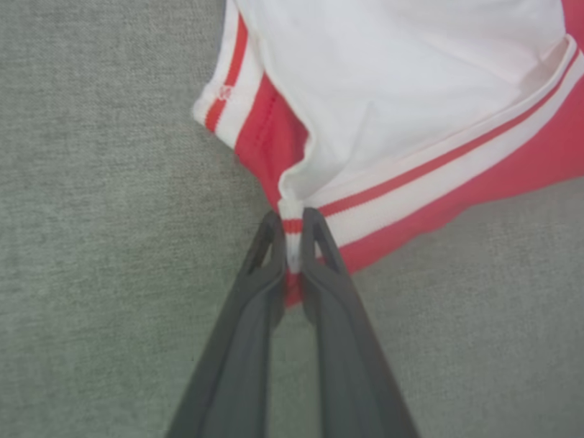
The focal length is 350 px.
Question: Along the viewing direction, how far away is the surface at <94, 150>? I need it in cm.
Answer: 12.2 centimetres

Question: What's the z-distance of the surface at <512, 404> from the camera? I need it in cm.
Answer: 15.4 centimetres

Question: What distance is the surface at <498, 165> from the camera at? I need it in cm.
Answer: 14.1 centimetres

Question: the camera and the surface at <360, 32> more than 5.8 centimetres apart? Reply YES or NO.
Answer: YES

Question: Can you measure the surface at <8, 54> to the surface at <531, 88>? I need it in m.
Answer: 0.202 metres

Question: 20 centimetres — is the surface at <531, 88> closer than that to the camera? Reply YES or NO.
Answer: YES

